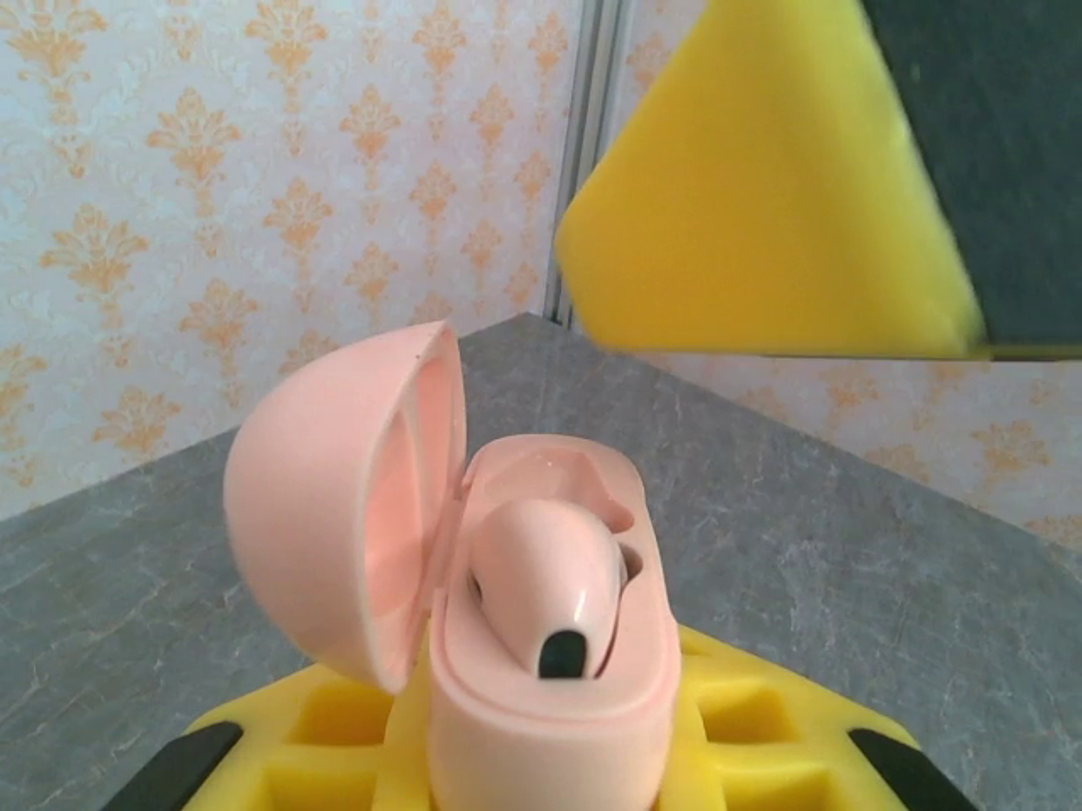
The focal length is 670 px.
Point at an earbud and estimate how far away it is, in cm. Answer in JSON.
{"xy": [546, 558], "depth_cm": 5.4}
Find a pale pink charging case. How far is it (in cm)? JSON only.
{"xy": [355, 511], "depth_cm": 5.4}
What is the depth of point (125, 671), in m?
0.343
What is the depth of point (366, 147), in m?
0.527
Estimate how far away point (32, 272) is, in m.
0.382
